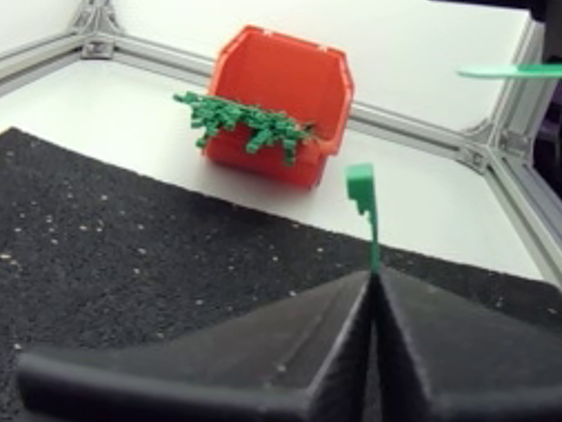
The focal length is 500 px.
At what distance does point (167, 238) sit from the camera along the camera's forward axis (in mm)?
390

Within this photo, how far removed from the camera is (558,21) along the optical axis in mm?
129

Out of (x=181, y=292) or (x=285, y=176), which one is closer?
(x=181, y=292)

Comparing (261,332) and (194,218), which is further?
(194,218)

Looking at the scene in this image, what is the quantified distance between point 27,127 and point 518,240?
58.8 cm

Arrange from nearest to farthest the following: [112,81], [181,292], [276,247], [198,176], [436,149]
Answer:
[181,292], [276,247], [198,176], [112,81], [436,149]

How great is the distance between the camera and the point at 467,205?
625 millimetres

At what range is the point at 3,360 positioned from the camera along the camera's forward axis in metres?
0.24

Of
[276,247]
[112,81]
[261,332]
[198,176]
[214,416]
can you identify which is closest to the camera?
[214,416]

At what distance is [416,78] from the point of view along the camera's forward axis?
2.524 feet

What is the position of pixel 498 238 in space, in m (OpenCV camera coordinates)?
(0.255, 0.037, 0.557)

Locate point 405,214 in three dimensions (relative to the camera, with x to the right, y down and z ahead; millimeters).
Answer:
(140, 5, 558)

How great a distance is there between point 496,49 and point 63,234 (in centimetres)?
69.0

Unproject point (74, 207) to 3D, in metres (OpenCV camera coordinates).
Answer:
(-0.169, 0.001, 0.387)

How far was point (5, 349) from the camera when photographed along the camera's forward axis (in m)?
0.25

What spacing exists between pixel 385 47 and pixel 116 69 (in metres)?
0.43

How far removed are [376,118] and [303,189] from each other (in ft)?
0.93

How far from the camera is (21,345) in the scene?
0.26 metres

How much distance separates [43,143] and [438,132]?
1.921 ft

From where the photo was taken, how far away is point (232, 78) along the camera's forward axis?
1.967ft

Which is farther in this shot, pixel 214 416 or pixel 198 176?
pixel 198 176

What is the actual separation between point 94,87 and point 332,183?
13.96 inches

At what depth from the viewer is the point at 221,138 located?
0.52m
